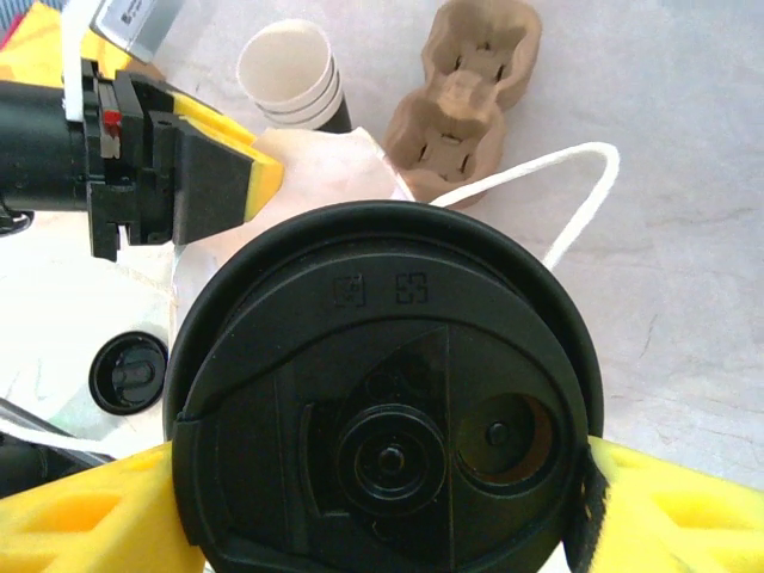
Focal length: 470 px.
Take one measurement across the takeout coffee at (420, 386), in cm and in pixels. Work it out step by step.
Physical span ≈ 8.5 cm
Edges: (165, 386), (601, 386)
Apparent span = 601 - 165 = 436 px
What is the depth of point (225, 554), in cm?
7.5
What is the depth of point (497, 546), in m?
0.080
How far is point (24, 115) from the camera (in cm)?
19.4
